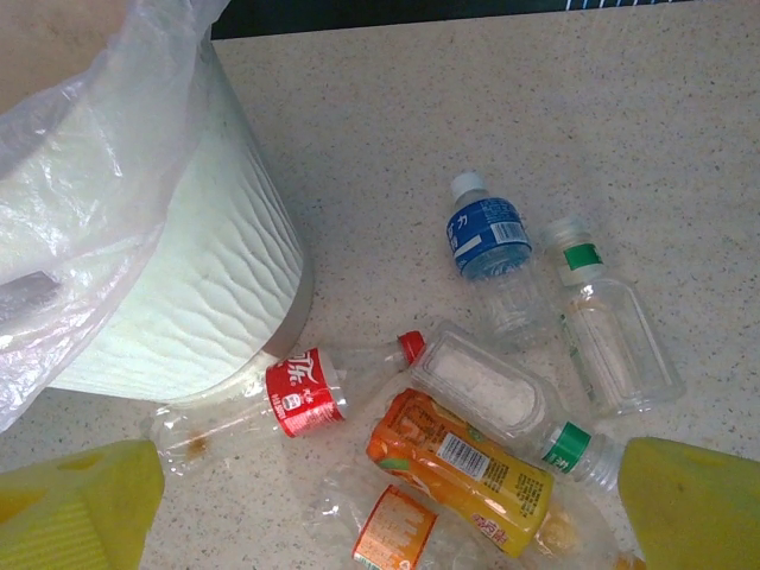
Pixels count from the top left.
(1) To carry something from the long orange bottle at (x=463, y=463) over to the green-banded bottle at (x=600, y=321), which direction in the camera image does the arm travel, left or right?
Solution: right
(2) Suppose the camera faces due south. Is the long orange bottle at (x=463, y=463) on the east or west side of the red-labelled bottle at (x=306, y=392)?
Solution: west
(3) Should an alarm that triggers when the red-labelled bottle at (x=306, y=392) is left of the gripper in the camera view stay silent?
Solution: no
